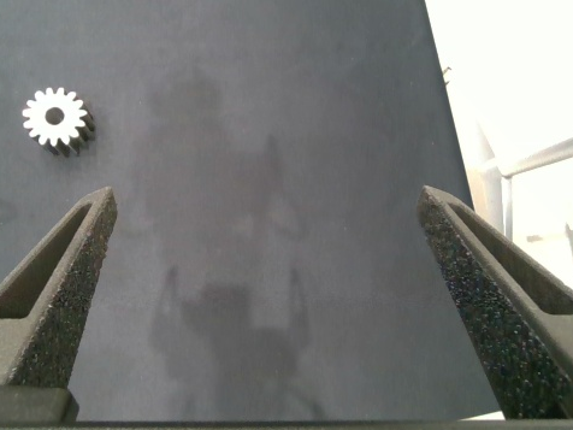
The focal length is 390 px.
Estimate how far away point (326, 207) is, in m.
0.355
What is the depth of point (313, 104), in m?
0.369
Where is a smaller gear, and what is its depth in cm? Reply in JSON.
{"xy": [60, 121], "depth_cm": 33.0}
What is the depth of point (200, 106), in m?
0.359
